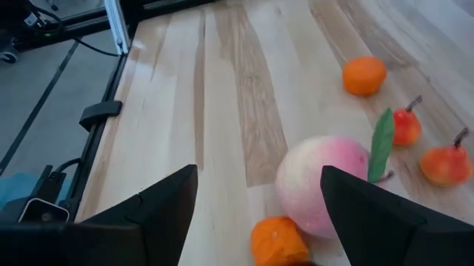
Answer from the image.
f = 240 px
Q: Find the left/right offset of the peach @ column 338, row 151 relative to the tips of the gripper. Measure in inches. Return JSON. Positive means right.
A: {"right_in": 2.2}
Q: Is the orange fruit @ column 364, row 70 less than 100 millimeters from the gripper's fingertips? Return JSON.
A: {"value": false}
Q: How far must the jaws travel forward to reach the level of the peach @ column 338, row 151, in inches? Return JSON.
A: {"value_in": 2.0}
